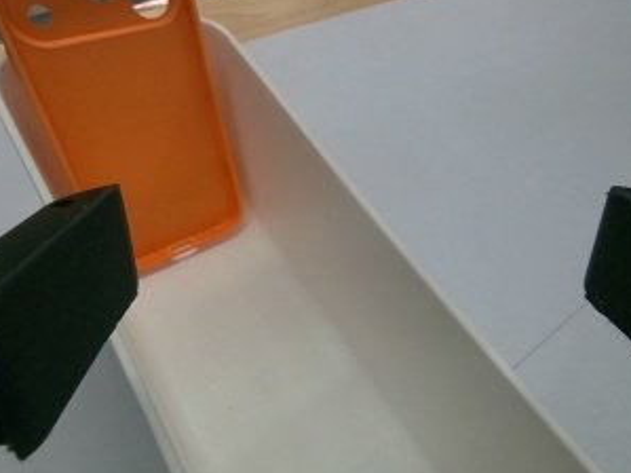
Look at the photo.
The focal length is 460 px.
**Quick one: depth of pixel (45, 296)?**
6.6 centimeters

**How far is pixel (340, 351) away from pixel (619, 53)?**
41.7 centimeters

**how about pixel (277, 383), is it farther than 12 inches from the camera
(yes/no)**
no

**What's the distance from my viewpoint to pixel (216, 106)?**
22.1 centimeters

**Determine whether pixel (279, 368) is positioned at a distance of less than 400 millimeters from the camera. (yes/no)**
yes

